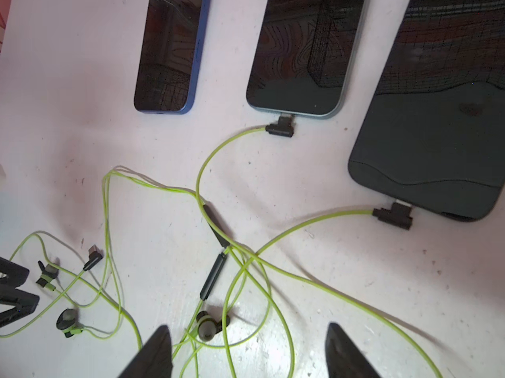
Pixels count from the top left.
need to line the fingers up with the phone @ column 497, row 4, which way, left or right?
Right.

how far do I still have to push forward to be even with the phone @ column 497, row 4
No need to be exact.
4 inches.

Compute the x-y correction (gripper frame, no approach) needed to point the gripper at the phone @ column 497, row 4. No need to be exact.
5 inches right and 4 inches up.

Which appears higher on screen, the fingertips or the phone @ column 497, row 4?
The phone @ column 497, row 4.

